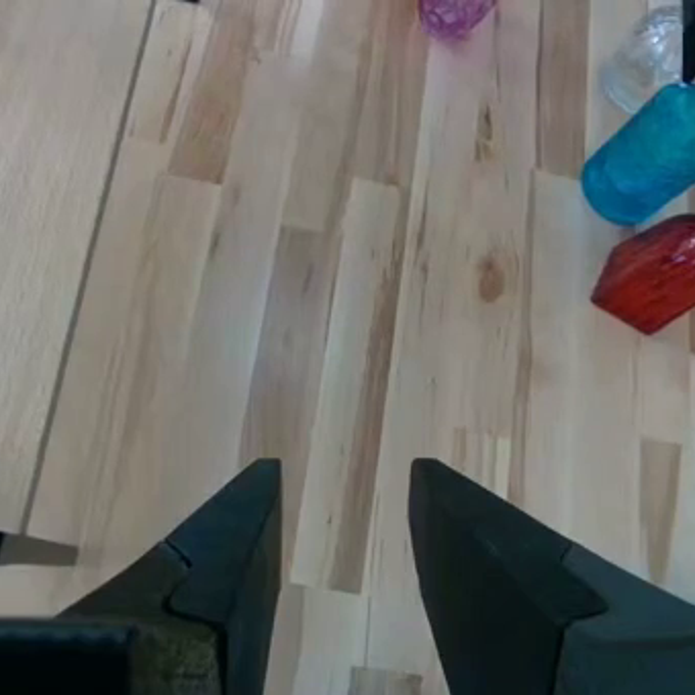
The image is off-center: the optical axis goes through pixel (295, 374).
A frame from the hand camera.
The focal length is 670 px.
What translation vector, in cm, points from the camera to the red vase? Axes: x right, y down, z forward. Answer: [24.1, -7.0, 42.3]
